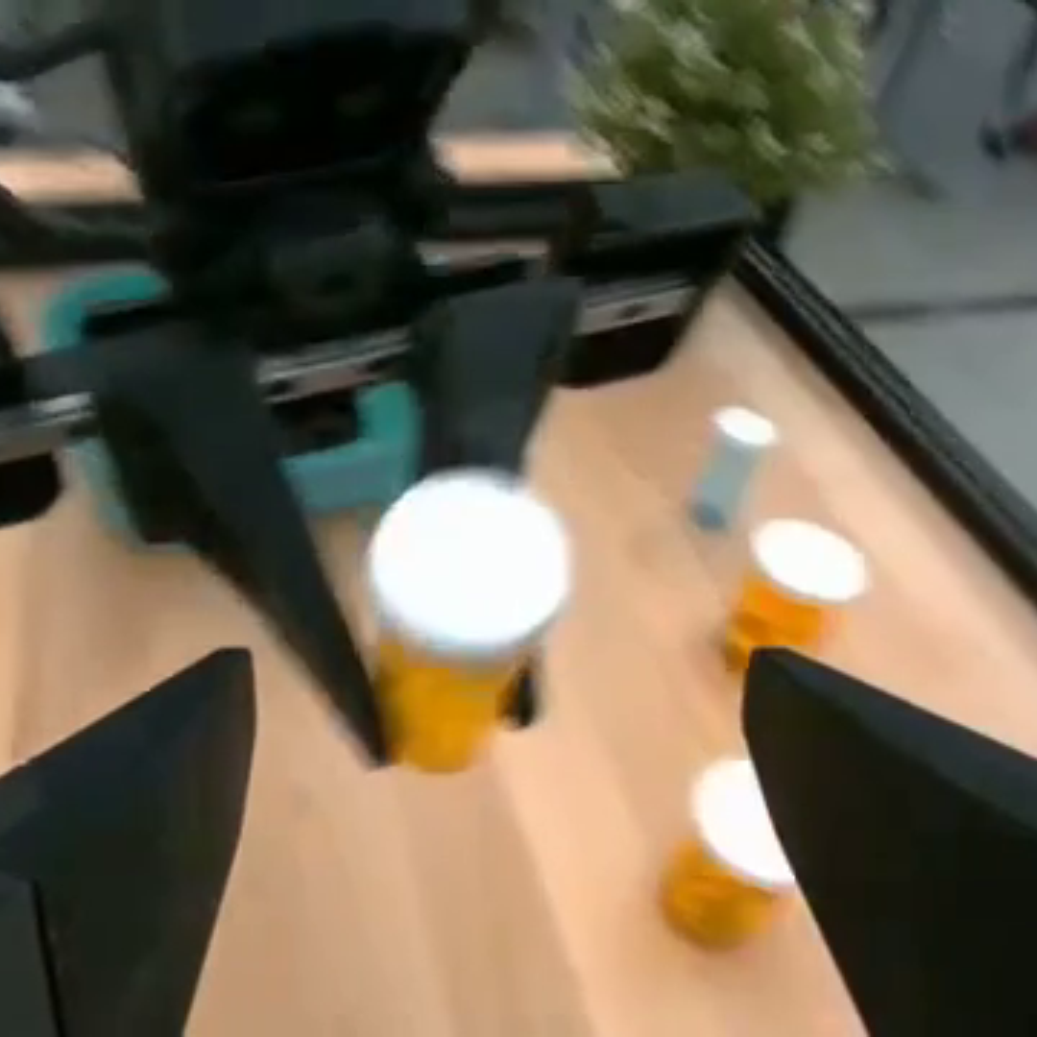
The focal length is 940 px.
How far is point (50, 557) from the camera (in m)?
0.45
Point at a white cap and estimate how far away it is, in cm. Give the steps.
Location: (470, 545)
Edges: (367, 566), (568, 566)
Span in the image = 568 - 367 = 201 px
Physical span: about 2.7 cm
Distance from the camera = focal length * physical span / span in the image = 940 * 2.7 / 201 = 12.6 cm
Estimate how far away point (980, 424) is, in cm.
195.7
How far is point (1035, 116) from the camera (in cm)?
301.8
